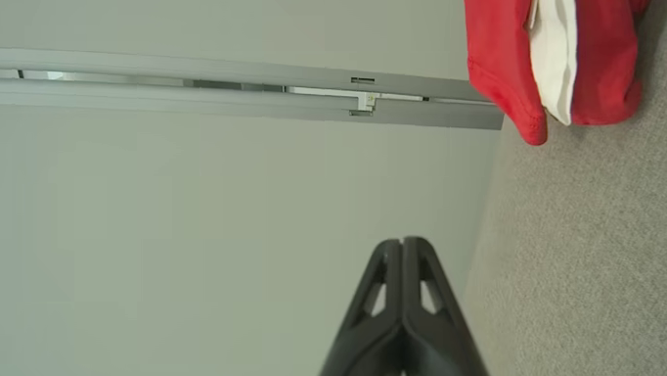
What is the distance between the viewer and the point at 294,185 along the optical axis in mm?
697

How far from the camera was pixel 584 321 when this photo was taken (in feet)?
0.693

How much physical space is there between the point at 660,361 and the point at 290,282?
2.107 ft

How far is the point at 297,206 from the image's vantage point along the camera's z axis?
0.710 m

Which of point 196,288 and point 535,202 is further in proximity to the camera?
point 196,288

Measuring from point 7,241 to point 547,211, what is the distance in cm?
80.2

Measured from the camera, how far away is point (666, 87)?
0.175 meters

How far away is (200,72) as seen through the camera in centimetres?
64.1

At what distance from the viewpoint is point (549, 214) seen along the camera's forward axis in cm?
25.4

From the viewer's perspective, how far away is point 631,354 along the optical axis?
0.176m

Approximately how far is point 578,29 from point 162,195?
63.3 cm

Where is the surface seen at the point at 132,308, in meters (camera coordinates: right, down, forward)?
(-0.325, 0.198, 0.810)

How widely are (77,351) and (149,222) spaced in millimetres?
310

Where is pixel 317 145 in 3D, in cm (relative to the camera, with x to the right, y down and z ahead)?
(-2.0, -5.8, 66.8)

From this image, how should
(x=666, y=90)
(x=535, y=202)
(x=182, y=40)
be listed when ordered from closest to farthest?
(x=666, y=90) → (x=535, y=202) → (x=182, y=40)

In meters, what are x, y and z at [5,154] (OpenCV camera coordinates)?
(-0.451, -0.046, 0.708)

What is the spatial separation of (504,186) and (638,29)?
0.493 ft

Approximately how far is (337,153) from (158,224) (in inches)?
11.42

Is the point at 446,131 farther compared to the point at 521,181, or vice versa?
the point at 446,131

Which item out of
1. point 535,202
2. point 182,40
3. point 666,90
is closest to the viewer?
point 666,90

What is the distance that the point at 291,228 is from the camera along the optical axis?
2.385ft

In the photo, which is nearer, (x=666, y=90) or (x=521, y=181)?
(x=666, y=90)

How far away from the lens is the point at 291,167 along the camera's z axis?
685 mm
